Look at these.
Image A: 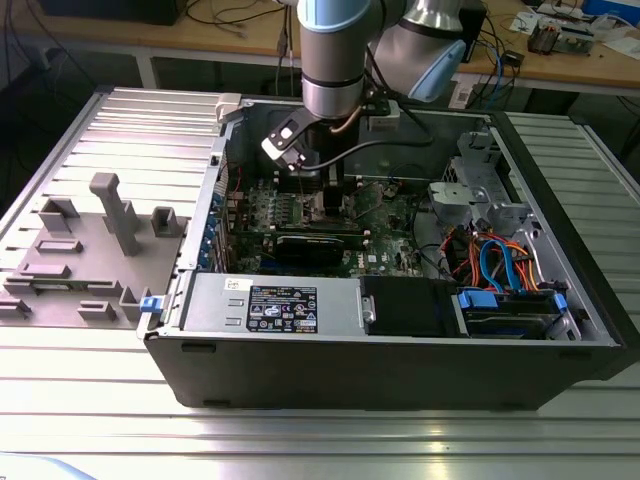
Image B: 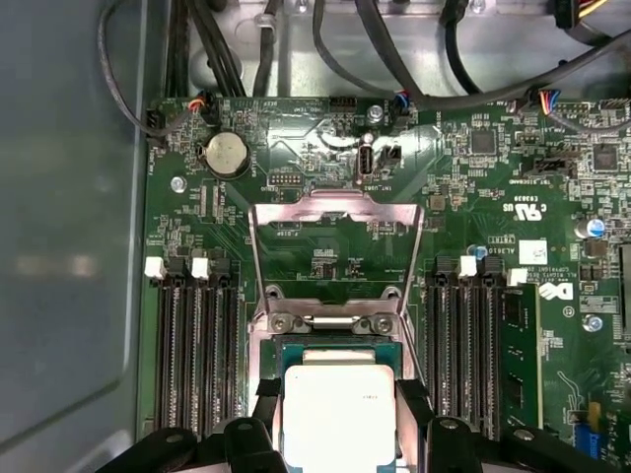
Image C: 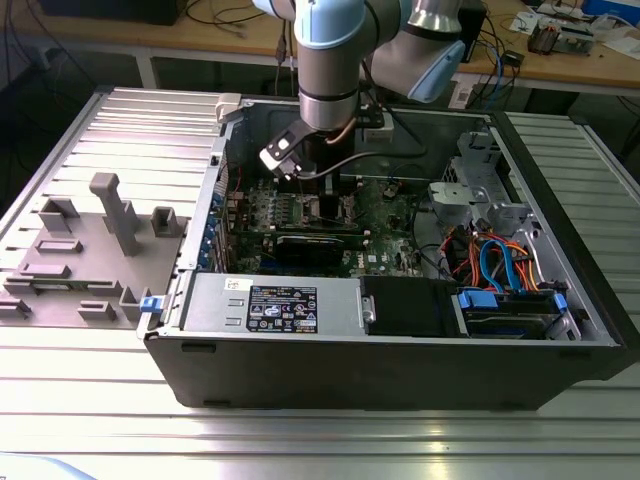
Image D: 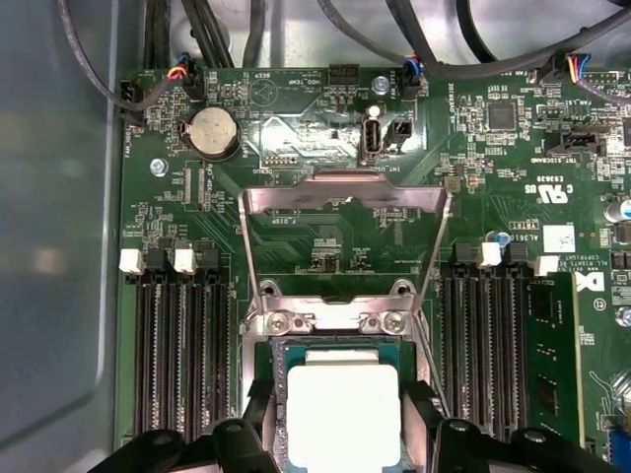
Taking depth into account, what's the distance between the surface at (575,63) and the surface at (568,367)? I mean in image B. Going straight from the surface at (575,63) to the surface at (568,367) covers 13.8 centimetres.
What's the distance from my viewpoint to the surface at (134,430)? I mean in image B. The camera sees the surface at (134,430) at a depth of 18.2 centimetres.
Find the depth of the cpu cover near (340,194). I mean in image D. The cpu cover near (340,194) appears at a camera distance of 15.7 centimetres.
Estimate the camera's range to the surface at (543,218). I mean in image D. From the lens, the surface at (543,218) is about 16.4 centimetres away.
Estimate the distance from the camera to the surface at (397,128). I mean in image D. The scene depth at the surface at (397,128) is 15.8 centimetres.
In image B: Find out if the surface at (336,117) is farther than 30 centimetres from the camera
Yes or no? no
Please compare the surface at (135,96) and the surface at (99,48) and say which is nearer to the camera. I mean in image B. Comparing the surface at (135,96) and the surface at (99,48), the smaller distance from the camera belongs to the surface at (99,48).
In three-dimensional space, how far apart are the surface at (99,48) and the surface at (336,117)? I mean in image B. Taking depth into account, the surface at (99,48) and the surface at (336,117) are 10.4 centimetres apart.
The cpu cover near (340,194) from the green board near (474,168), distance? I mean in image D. Straight-line distance, the cpu cover near (340,194) to the green board near (474,168): 6.0 centimetres.
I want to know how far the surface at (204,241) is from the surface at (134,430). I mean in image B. Measured in 3D, the distance from the surface at (204,241) to the surface at (134,430) is 9.5 centimetres.
